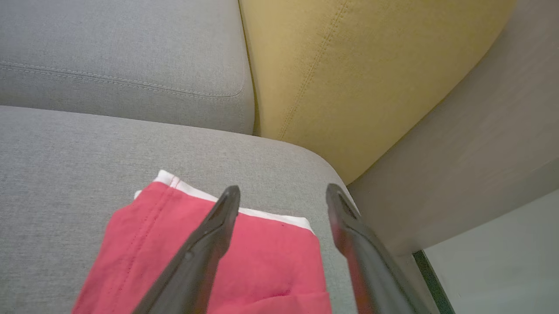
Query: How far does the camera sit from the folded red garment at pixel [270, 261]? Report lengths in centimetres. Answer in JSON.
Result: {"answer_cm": 15.4}
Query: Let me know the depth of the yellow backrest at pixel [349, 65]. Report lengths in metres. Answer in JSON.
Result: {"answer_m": 0.313}
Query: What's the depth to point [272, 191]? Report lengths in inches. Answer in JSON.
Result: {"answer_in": 9.7}
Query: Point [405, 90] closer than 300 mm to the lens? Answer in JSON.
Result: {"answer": false}
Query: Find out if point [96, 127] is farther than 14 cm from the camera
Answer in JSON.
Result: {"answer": true}
